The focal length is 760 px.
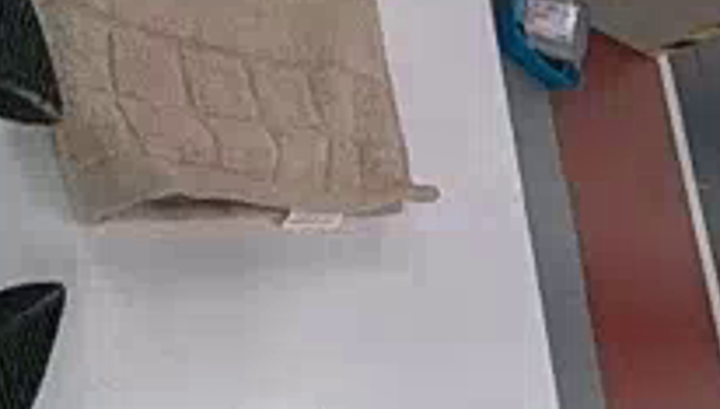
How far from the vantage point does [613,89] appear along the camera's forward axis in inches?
100.82

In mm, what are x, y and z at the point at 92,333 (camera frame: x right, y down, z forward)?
(-85, 41, 237)

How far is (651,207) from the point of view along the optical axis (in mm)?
2541

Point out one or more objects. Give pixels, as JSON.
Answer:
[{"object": "towel", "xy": [228, 8]}]

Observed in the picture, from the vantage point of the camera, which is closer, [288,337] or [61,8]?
[61,8]

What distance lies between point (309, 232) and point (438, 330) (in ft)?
0.279

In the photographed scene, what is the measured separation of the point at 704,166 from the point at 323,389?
9.861 ft

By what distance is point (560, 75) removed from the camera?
213.6cm

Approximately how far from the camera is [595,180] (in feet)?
7.563

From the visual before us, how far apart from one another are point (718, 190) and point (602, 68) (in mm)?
878

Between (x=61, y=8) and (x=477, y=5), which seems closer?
(x=61, y=8)

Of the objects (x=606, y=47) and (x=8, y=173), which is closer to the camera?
(x=8, y=173)

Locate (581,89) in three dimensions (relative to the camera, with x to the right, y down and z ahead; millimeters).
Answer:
(688, -360, 2395)

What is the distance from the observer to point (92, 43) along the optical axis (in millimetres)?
243

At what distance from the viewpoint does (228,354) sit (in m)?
0.271

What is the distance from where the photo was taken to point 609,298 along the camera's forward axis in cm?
217.7

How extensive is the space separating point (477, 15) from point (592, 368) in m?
1.746

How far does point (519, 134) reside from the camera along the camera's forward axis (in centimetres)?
205.0
